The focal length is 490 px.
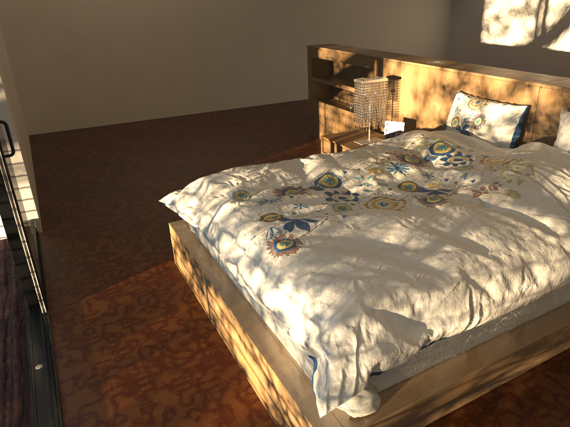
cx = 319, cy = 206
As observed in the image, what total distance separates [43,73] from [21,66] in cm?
22

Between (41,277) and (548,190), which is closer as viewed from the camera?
(548,190)

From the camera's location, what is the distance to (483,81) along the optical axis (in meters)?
3.30

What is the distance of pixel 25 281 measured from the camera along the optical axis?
252 cm

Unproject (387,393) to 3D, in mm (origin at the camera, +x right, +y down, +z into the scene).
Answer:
(226, 624, 1632)

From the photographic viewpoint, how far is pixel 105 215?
3.64 meters

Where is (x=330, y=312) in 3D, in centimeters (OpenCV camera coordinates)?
(3, 34, 155)

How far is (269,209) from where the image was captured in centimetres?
222

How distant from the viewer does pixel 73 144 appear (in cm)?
537

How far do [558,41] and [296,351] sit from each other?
6.67m

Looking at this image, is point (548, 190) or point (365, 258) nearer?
point (365, 258)

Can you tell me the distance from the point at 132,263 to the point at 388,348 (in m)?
2.02

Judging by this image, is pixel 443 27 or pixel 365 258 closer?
pixel 365 258

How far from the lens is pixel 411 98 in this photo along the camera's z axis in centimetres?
397

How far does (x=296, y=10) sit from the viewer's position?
690cm

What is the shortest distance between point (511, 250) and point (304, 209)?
88 centimetres

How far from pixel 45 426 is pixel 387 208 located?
5.35 ft

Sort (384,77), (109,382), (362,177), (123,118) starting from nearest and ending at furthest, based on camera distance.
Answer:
(109,382) → (362,177) → (384,77) → (123,118)

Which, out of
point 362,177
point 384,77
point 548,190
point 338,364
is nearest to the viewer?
point 338,364

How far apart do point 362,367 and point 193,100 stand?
579 centimetres

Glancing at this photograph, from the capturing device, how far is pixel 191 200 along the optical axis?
8.40ft

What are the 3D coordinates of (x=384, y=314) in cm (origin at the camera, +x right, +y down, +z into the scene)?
(21, 35, 158)

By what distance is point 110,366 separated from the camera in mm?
2157
